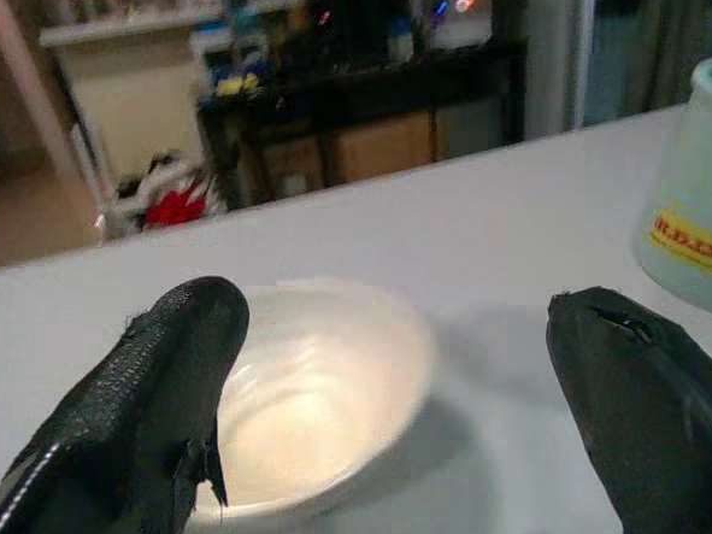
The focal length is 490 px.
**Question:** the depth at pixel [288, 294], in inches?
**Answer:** 11.6 in

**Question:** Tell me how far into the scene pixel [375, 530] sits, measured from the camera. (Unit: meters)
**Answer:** 0.226 m

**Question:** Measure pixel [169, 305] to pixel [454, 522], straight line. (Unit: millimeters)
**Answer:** 198 mm

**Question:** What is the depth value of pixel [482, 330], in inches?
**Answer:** 13.3 in

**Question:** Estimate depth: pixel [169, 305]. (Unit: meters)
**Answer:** 0.081 m

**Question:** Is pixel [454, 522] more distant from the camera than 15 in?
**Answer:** no

